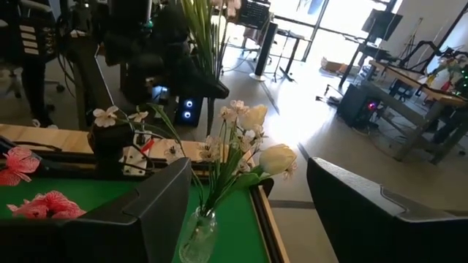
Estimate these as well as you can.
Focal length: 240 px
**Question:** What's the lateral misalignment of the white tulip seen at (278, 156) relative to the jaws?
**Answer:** 1.7 in to the right

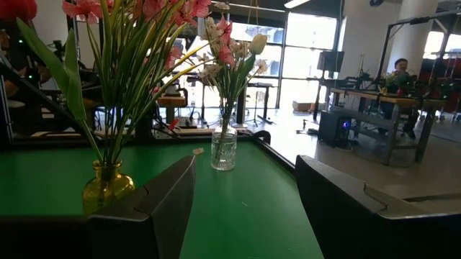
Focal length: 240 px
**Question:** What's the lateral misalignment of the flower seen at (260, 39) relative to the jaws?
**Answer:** 2.1 in to the right

